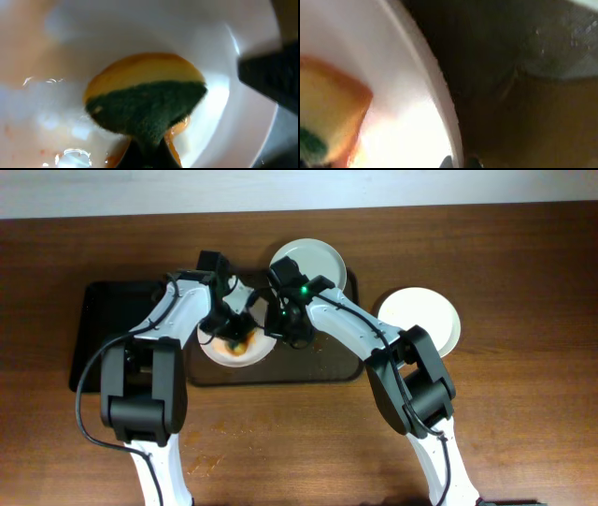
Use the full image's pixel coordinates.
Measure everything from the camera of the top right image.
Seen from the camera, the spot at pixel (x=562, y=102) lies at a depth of 79 millimetres.
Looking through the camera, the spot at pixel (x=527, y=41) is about 76 millimetres away.
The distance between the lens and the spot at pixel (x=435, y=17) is 86 millimetres.
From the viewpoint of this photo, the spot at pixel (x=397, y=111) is 107 millimetres away.
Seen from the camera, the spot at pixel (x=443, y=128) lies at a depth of 98 millimetres.
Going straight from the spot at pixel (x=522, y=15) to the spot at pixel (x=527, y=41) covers 8 millimetres.
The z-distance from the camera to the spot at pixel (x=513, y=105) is 86 millimetres.
